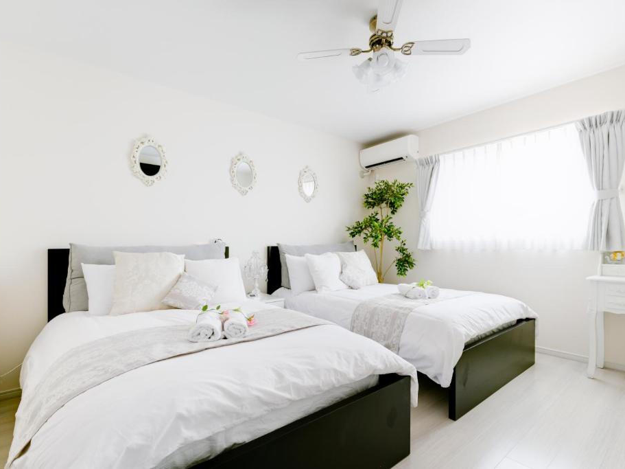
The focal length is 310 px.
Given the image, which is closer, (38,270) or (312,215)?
(38,270)

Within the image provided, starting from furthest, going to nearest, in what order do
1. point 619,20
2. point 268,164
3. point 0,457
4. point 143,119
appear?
point 268,164 → point 143,119 → point 619,20 → point 0,457

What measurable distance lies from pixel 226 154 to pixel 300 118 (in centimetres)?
105

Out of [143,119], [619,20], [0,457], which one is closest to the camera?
[0,457]

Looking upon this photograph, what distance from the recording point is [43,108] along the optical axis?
91.7 inches

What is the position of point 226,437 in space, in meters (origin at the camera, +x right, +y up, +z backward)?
(-0.29, -0.69, -1.05)

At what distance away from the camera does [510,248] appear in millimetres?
3314

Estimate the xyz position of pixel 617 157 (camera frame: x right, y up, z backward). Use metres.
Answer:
(2.56, 0.65, -2.64)

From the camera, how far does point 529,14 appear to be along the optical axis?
2038 millimetres

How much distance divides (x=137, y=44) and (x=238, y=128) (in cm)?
123

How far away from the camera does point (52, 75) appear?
2.37 m

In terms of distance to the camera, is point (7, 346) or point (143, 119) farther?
point (143, 119)

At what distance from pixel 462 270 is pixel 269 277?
2287 mm

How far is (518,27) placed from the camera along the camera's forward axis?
2151 millimetres

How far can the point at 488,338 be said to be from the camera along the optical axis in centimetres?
225

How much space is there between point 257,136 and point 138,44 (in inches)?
57.4

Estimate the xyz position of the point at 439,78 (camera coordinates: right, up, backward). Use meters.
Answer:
(1.14, 1.40, -2.81)

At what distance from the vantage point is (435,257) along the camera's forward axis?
3970 millimetres

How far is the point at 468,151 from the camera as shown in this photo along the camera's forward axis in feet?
12.0

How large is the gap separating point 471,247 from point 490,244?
20 cm

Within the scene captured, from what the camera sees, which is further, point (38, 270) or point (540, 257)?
point (540, 257)

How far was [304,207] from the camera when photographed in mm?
3991

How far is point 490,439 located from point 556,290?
1.94 metres
